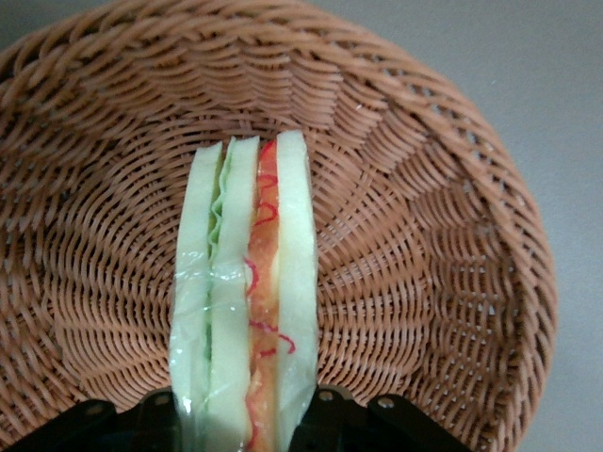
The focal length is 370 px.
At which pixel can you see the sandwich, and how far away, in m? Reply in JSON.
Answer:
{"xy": [246, 301], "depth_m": 0.115}

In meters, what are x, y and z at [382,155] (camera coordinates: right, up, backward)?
(0.036, 0.035, -0.170)

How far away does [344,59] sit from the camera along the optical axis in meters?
0.129

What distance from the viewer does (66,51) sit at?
13.0 centimetres

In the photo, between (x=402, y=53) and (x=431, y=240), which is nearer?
(x=402, y=53)

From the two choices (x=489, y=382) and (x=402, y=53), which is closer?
(x=402, y=53)

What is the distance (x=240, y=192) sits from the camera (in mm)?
135

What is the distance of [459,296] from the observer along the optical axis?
0.603 feet

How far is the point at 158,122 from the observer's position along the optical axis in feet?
0.583

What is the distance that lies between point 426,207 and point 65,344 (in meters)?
0.214

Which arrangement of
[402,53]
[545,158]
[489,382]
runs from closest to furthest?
1. [402,53]
2. [489,382]
3. [545,158]

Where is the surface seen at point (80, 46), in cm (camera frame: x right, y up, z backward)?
(-7.9, 6.5, -12.9)

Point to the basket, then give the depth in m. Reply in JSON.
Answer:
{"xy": [425, 236], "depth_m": 0.189}

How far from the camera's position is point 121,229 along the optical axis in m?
0.192

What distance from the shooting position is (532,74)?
0.604ft

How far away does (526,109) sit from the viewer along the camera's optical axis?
18.9 centimetres

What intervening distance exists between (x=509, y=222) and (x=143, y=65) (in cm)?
15.6

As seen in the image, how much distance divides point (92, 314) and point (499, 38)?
0.259m

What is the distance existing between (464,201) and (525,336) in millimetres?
63
